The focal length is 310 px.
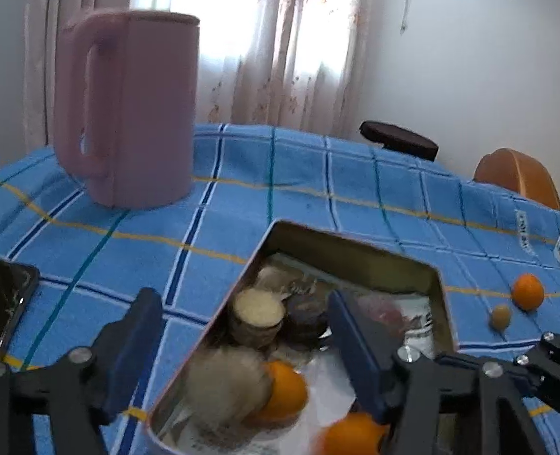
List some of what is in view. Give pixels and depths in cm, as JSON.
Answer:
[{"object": "metal tin tray", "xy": [359, 245], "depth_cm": 25.1}, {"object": "blurred pale fruit", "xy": [224, 387], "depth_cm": 12.7}, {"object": "tall pink jug", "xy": [127, 106], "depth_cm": 25.8}, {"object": "olive-coloured fruit", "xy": [500, 316], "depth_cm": 23.9}, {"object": "dark stool", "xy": [399, 139], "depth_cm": 196.0}]

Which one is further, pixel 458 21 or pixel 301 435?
pixel 458 21

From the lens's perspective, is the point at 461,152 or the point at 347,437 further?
the point at 461,152

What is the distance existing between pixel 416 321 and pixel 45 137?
0.91 m

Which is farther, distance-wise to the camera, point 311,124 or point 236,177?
point 311,124

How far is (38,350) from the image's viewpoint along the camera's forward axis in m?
0.14

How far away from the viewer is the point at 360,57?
213.0 centimetres

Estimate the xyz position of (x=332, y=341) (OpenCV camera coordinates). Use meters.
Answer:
(0.038, 0.081, 0.208)

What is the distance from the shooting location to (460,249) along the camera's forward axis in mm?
370

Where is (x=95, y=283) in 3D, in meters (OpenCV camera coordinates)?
(-0.140, 0.045, 0.205)

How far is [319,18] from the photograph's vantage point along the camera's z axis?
1.58 meters

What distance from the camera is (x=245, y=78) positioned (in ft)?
4.29

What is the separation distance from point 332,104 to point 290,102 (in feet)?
1.75

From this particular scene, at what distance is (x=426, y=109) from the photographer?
223.5 centimetres

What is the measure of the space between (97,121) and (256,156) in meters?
0.22

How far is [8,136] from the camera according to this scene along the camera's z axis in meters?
0.60

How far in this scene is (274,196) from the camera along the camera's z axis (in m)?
0.39

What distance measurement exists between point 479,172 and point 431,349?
7.202 ft
